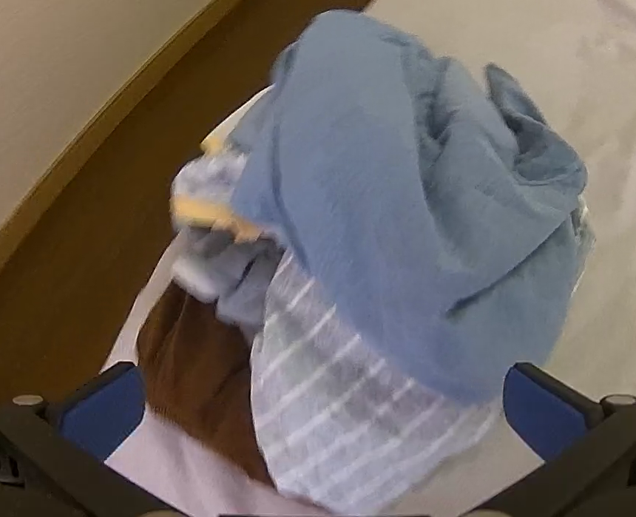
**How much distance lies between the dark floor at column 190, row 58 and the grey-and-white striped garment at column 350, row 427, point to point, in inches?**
64.7 inches

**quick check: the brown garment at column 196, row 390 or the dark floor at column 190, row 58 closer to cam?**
The brown garment

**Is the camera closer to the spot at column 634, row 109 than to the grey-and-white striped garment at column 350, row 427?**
No

